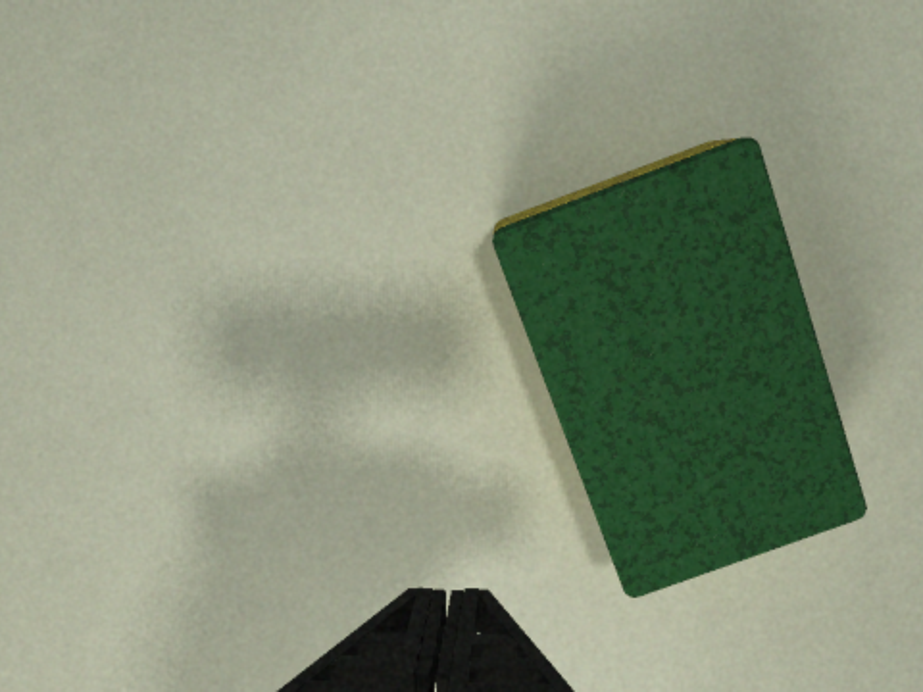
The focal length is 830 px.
<question>Is the gap between the fingertips and the sponge near (x=683, y=364) smaller than 210 mm? (Y/N)</question>
<answer>Y.</answer>
<question>Need the left-right offset of the spot at (x=889, y=339) wrt the fingertips. I need it in millimeters.</question>
<answer>Right 121 mm.</answer>
<question>For the spot at (x=377, y=308), what's the left/right correction for the gripper in millimeters?</question>
<answer>Left 35 mm.</answer>
<question>how far from the spot at (x=475, y=191) are the gripper tips right now
I need it in millimeters.</question>
<answer>Approximately 154 mm.</answer>
<question>Estimate the distance between the camera and the spot at (x=377, y=308). I need it in millimeters.</question>
<answer>Approximately 249 mm.</answer>
